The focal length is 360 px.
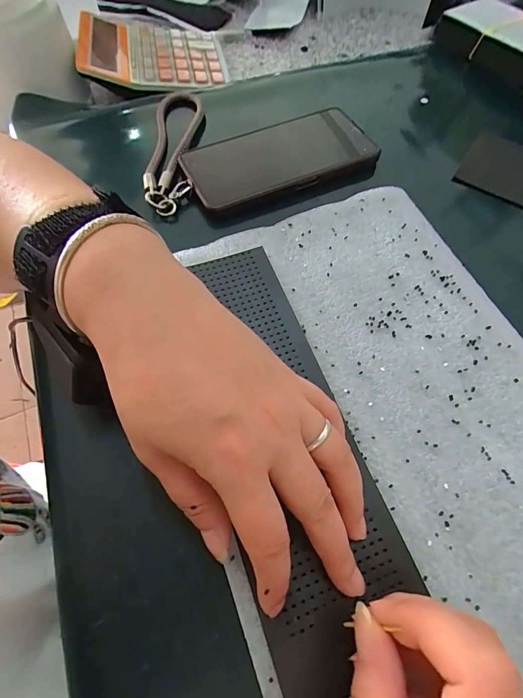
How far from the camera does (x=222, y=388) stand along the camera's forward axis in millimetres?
143

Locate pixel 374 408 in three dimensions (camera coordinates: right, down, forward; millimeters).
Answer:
(70, 37, 222)

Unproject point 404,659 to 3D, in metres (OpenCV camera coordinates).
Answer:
(0.053, 0.115, 0.130)

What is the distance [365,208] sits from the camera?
0.968 ft

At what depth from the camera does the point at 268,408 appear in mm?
151

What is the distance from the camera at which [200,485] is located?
0.528 feet

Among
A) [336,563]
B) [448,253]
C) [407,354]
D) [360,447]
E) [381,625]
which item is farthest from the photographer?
[448,253]

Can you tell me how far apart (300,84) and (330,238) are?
23.1cm

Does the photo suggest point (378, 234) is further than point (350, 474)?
Yes

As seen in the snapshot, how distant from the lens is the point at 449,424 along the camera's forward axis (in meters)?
0.21

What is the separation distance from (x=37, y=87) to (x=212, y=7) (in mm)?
403

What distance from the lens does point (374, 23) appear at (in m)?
0.55

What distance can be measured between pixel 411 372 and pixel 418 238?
4.58 inches

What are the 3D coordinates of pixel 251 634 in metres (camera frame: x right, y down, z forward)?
(-0.005, 0.135, 0.168)

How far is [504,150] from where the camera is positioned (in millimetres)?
337

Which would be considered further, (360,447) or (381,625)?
(360,447)

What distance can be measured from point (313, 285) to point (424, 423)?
0.394ft

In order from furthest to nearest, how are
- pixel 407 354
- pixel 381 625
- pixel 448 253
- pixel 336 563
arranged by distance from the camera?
pixel 448 253, pixel 407 354, pixel 336 563, pixel 381 625

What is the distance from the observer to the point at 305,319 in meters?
0.25

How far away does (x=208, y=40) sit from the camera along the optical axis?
486 mm

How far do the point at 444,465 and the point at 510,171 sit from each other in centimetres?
28.0

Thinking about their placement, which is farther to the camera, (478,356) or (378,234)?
(378,234)

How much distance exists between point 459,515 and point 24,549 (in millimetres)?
246
